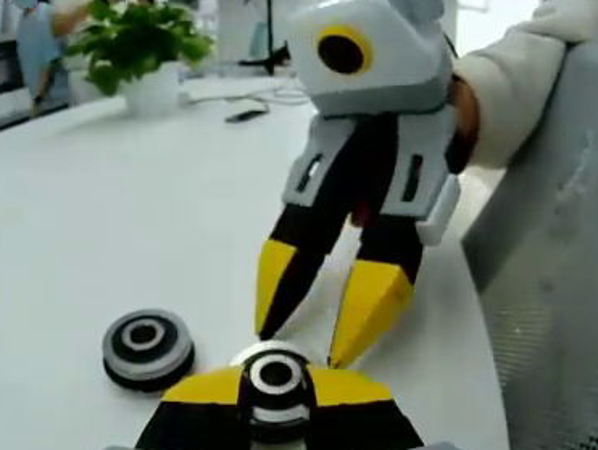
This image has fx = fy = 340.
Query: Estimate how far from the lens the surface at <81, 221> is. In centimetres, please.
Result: Roughly 26.5 cm.
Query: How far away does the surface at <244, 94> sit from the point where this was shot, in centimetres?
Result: Somewhere near 102.1 cm.
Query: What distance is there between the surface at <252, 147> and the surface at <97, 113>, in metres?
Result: My estimate is 0.658 m.
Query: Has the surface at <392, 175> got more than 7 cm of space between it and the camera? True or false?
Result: True
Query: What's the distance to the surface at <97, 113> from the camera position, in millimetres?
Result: Approximately 825 mm.
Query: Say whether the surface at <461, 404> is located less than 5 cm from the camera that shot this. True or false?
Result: False
